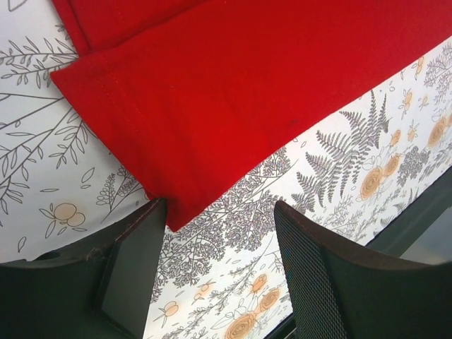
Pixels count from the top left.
- Check the distance from my fingertips to the red cloth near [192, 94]. Give it in millimeters.
- 61 millimeters
